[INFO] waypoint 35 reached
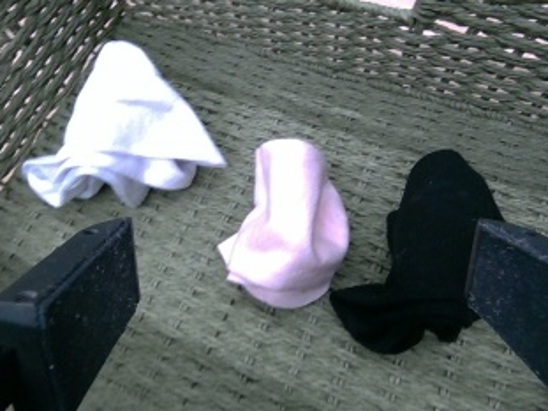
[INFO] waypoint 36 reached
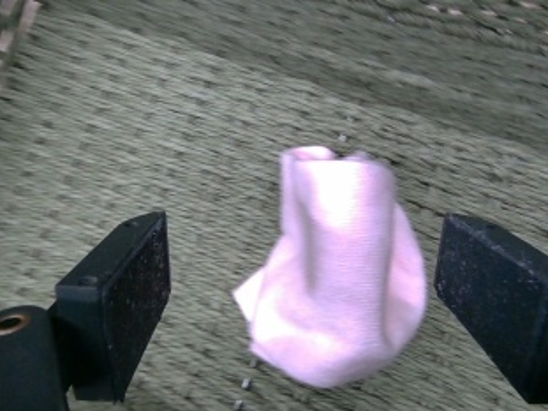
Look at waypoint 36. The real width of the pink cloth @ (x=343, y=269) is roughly 6.3 centimeters.
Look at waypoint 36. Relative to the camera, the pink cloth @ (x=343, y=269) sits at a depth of 12.0 centimeters.
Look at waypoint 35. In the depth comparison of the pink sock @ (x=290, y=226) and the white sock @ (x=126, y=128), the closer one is the pink sock.
